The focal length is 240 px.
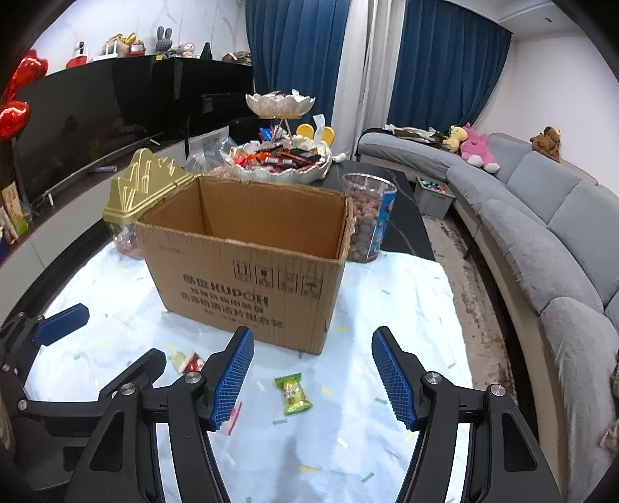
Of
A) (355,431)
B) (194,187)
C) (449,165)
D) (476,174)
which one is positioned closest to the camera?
(355,431)

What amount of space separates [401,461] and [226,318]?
264 millimetres

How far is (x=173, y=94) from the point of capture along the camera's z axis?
4.081ft

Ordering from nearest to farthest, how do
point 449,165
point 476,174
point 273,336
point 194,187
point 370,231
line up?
point 273,336
point 194,187
point 370,231
point 476,174
point 449,165

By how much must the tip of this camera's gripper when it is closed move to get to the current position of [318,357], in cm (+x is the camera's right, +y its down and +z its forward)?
(0.6, 7.7, 15.1)

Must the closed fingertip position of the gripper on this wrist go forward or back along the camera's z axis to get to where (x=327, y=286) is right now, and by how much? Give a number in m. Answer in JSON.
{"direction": "forward", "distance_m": 0.072}

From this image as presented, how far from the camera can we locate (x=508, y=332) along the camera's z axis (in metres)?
0.80

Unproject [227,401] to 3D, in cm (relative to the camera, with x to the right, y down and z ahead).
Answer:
(-3.2, 5.0, 7.4)

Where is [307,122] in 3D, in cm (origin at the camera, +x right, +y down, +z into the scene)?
(-6.3, -156.8, 226.2)

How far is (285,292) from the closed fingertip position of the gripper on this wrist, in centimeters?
9.2

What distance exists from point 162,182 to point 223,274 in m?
0.33

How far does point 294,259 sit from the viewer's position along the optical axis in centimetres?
19.0

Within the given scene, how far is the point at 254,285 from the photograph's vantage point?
0.22 metres

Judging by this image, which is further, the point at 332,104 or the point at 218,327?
the point at 332,104

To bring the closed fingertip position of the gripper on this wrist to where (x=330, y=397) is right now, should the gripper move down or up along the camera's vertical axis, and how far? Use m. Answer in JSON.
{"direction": "down", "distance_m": 0.113}

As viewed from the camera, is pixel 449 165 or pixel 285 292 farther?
pixel 449 165

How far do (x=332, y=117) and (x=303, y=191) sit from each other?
2.42 metres

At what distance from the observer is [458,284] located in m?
1.04

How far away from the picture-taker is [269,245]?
1.216 ft

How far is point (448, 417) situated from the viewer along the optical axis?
52mm

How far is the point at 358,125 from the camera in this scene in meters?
2.20

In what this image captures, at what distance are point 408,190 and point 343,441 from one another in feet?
2.71

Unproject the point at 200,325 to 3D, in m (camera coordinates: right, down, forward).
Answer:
(-0.155, 0.082, 0.294)

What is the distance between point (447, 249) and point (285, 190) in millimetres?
1291

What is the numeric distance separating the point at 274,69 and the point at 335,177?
223.8 cm

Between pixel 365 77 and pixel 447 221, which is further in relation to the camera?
pixel 365 77

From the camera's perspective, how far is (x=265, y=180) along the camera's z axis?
19.40 inches
